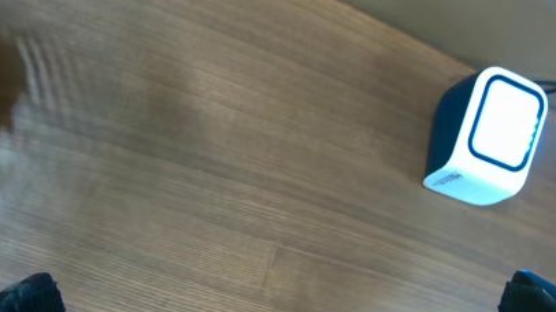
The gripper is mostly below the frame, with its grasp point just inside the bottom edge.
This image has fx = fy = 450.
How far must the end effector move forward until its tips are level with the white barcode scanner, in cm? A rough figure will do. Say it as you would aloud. Thirty-two centimetres.
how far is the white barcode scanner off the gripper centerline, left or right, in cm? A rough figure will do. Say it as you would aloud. Right twenty centimetres.
